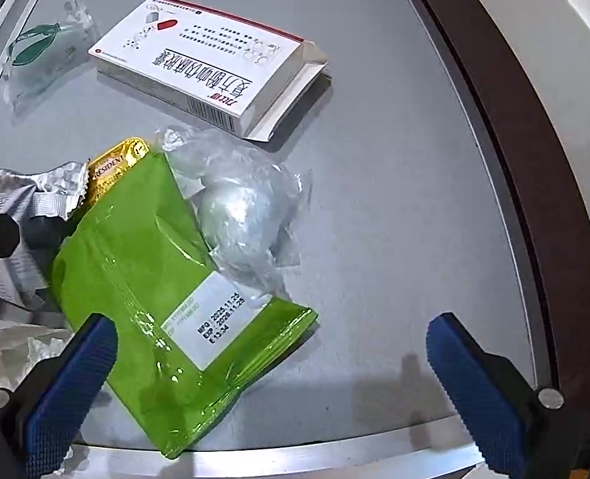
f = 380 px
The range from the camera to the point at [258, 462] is 14.6cm.
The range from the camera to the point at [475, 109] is 21.4cm.
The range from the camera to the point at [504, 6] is 12.8cm.
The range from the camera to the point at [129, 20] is 21.1cm.
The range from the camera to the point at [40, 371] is 7.2cm.
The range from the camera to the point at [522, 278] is 17.8cm.
